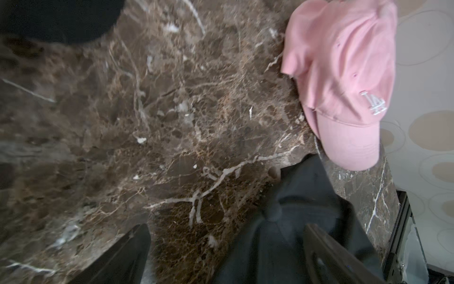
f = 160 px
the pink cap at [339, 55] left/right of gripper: Right.
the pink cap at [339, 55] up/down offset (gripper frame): 88 millimetres up.
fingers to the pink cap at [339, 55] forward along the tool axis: 171 millimetres.
